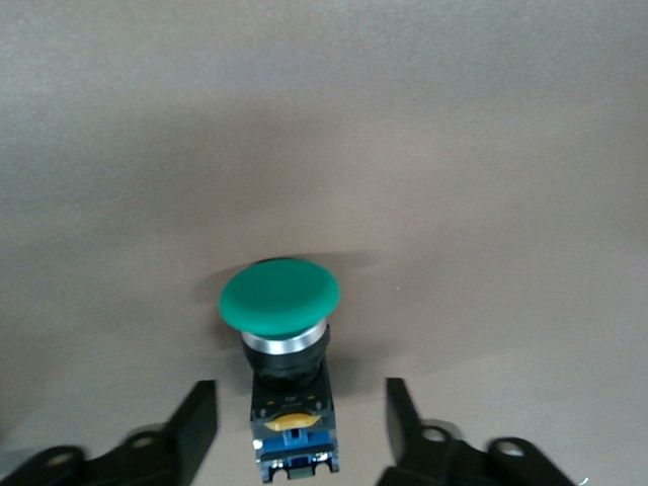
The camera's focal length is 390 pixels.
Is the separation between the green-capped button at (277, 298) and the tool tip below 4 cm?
No
